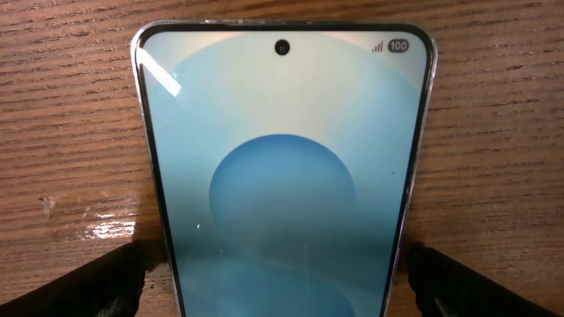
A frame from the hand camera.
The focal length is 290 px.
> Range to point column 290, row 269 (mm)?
approx. 89 mm
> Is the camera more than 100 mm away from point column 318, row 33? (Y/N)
N
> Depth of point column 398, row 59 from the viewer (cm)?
approx. 6.6 cm
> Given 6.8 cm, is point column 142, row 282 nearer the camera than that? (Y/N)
N
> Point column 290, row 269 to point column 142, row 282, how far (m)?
approx. 0.050 m
